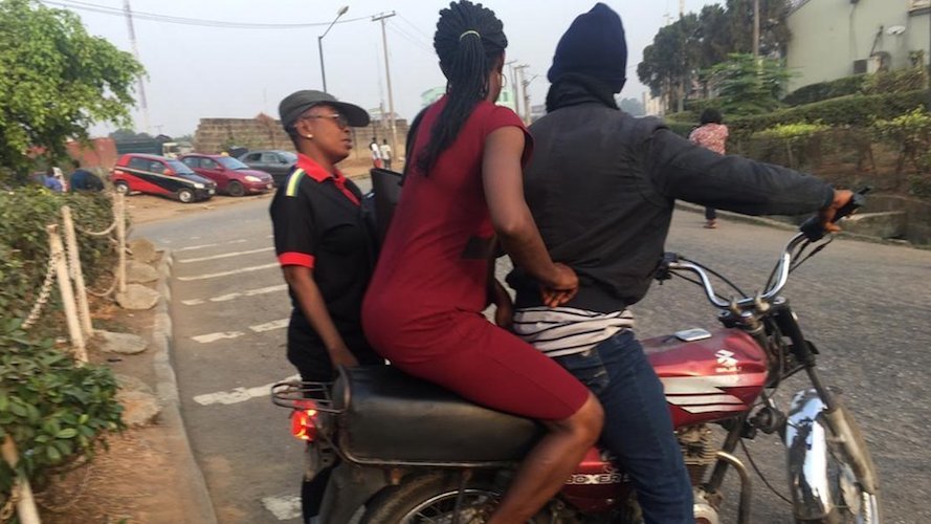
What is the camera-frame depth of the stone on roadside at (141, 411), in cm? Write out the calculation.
Opposite edges: (120, 404), (159, 404)
Physical size across the line of sight ~ 24.4 cm
Size in the image = 159 - 120 = 39 px
Focal length ~ 730 px
Distance from the camera = focal length * physical size / size in the image = 730 * 24.4 / 39 = 456.7 cm
